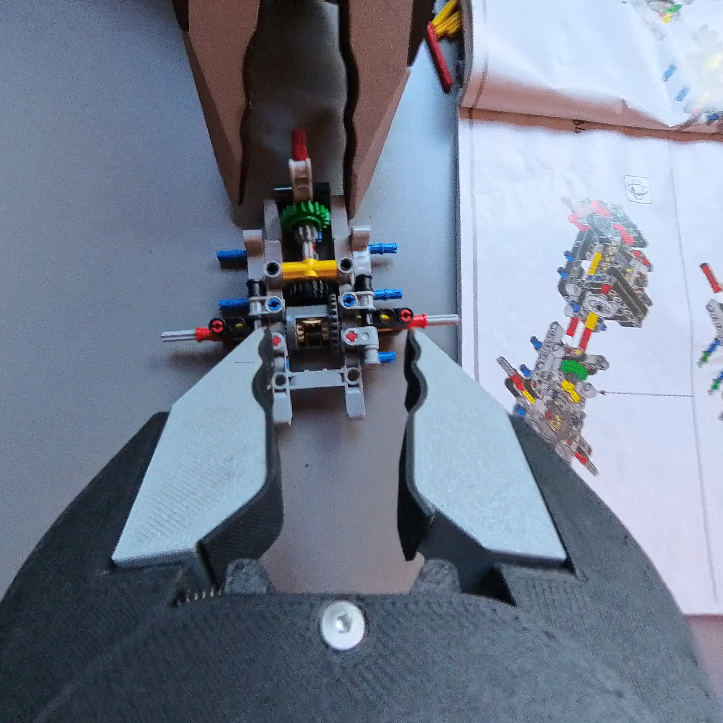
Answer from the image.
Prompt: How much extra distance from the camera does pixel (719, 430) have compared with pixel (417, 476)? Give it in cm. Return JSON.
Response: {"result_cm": 12.8}

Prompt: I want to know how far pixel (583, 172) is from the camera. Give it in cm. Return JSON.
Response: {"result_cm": 21.6}

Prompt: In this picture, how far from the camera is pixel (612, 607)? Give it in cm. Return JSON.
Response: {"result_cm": 5.7}

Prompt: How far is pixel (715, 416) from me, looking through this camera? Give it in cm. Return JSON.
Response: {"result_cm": 20.5}

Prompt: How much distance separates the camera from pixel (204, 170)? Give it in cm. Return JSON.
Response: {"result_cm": 18.9}

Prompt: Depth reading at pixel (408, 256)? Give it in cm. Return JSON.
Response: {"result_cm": 19.9}

